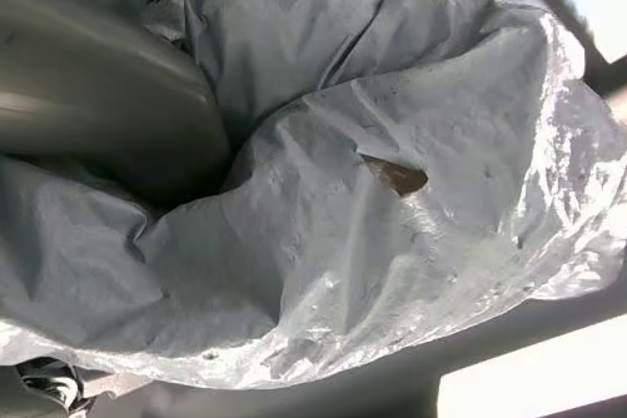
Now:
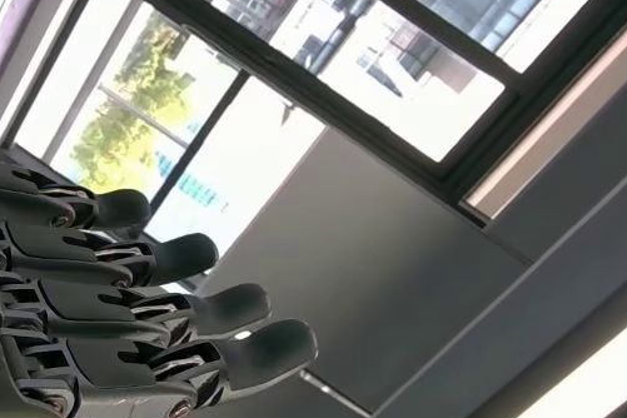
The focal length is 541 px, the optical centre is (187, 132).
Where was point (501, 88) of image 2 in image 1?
[583, 65]
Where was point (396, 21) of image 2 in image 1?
out of view
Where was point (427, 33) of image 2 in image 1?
out of view
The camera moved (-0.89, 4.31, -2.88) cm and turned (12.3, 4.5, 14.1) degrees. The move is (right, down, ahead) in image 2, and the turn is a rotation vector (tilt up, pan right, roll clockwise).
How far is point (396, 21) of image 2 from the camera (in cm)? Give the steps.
In image 1: out of view, so can't triangulate
Estimated depth ≈ 253.7 cm
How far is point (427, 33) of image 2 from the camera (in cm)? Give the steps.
In image 1: out of view, so can't triangulate
Estimated depth ≈ 249.8 cm
